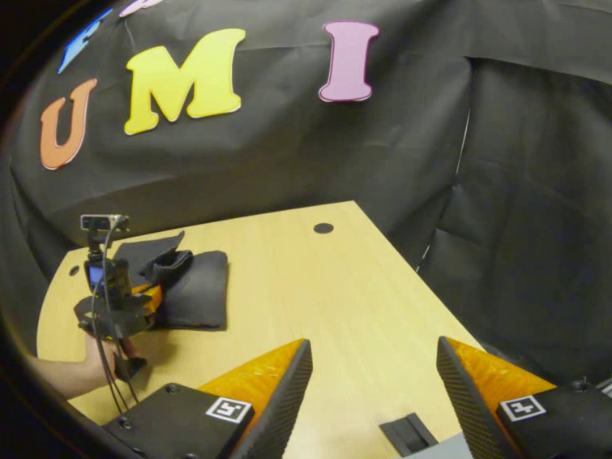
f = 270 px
Question: Measure the straight-line distance from the jeans at (194, 285) to pixel (425, 173).
Answer: 79.1 centimeters

Question: What's the straight distance from pixel (472, 191) over to pixel (427, 245)?
Answer: 34.6 centimeters

Question: Is the jeans at (194, 285) less than 20 centimeters from the camera?
Answer: no

Question: 28 centimeters — is pixel (419, 50) closer than that to the camera?
Answer: no

